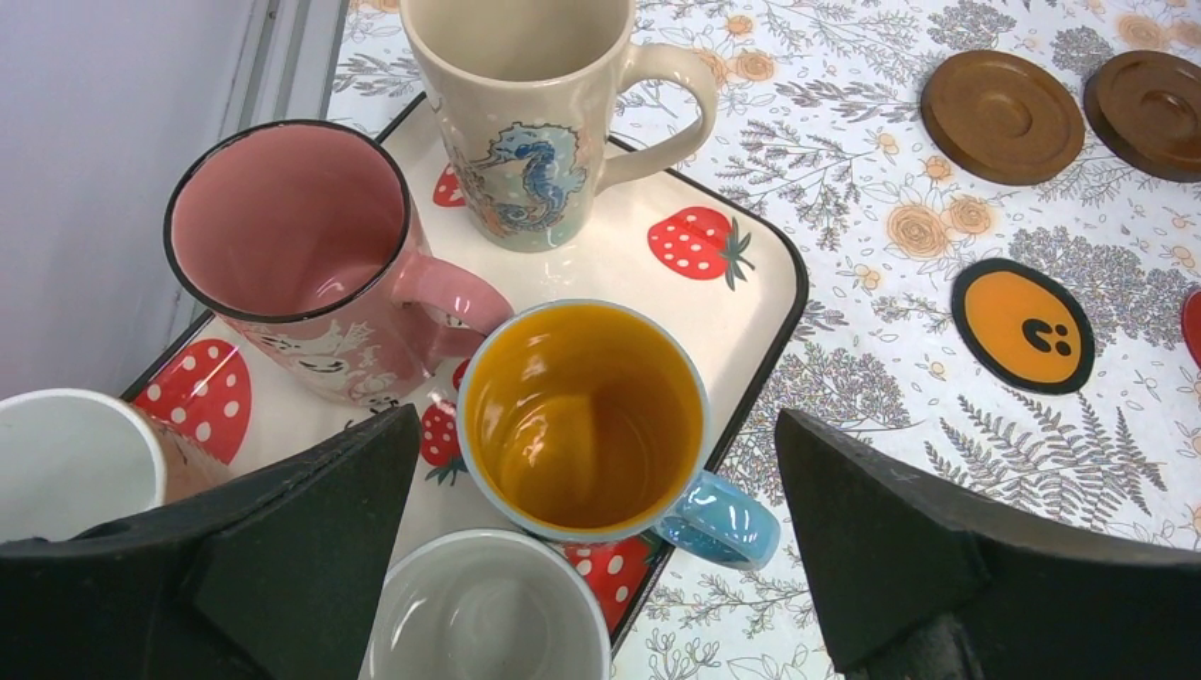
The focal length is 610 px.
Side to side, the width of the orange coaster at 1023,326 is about 9 cm.
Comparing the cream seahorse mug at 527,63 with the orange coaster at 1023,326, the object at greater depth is the orange coaster.
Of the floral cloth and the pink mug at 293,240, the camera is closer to the pink mug.
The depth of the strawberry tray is 31 cm.
